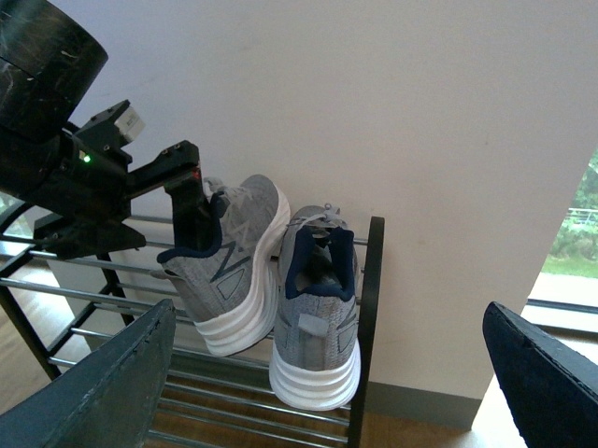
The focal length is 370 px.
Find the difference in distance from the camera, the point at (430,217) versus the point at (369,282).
131 mm
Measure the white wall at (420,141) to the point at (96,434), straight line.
482 mm
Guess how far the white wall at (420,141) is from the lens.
482 mm
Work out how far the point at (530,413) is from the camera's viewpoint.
82 mm
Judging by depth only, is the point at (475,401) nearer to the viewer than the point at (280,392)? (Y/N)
N
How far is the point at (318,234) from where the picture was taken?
349 mm
